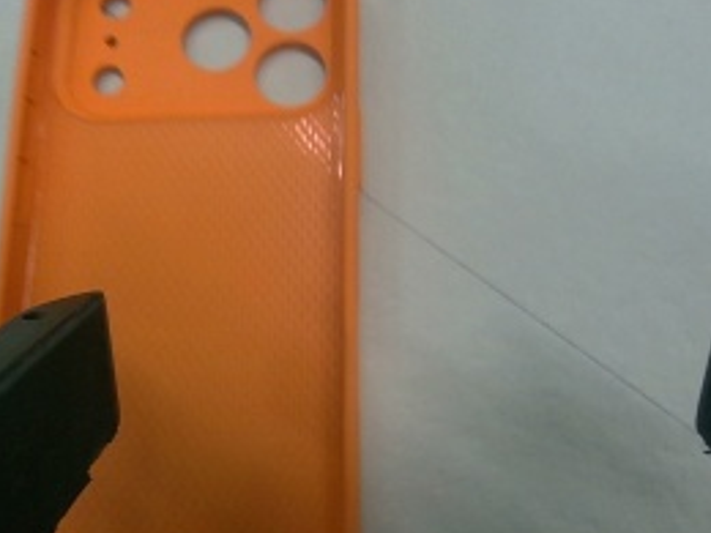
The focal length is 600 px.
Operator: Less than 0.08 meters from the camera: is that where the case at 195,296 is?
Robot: no
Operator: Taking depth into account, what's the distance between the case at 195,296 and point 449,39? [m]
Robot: 0.086
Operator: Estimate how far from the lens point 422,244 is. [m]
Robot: 0.133
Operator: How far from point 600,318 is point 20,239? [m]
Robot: 0.130
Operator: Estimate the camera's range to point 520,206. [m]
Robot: 0.135
